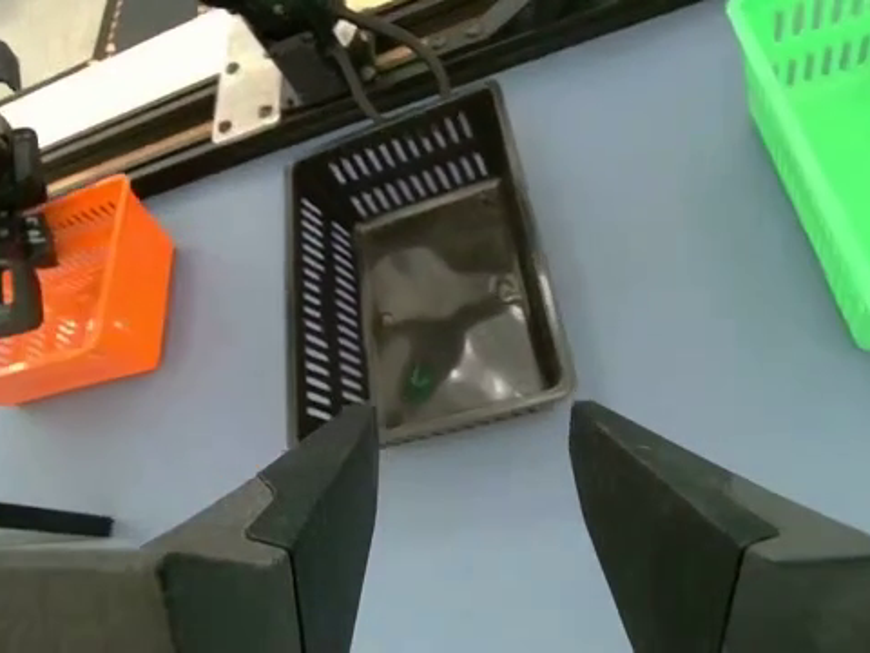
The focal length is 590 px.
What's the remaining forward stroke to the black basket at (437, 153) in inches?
7.8 in
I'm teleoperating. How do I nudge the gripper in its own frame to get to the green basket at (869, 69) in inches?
right: 7.0 in; up: 3.0 in; forward: 6.7 in
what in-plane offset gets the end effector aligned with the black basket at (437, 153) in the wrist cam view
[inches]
left: 0.1 in; up: 1.6 in
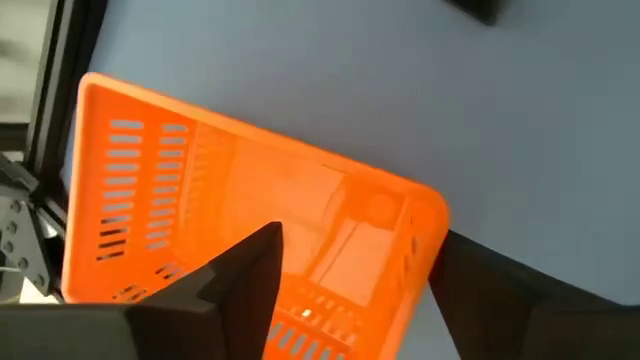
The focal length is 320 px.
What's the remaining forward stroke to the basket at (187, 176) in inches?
2.7 in
